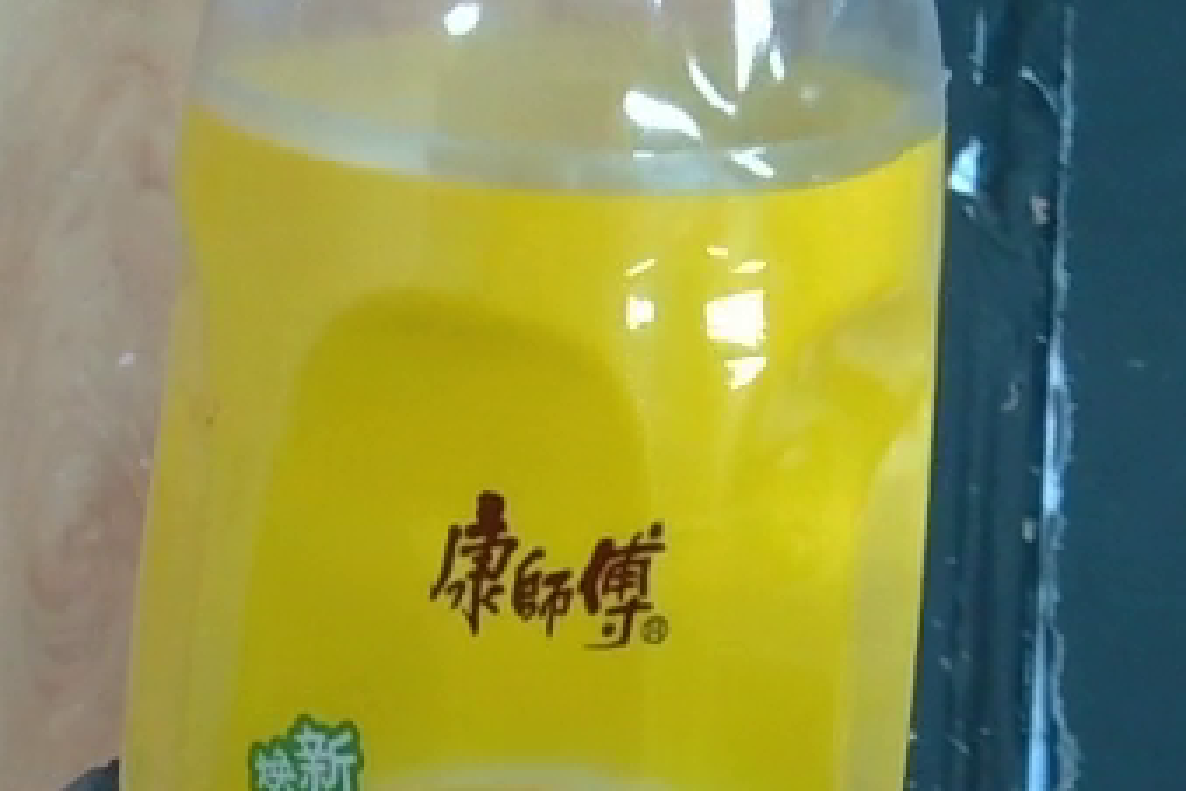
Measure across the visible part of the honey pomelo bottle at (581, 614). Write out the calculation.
Physical size ≈ 5.2 cm
Edge pixels: (138, 586), (913, 636)
Size in pixels = √((913 - 138)² + (636 - 586)²) = 777 px
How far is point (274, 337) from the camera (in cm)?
8.6
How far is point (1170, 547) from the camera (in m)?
0.39
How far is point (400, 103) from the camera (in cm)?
8.2
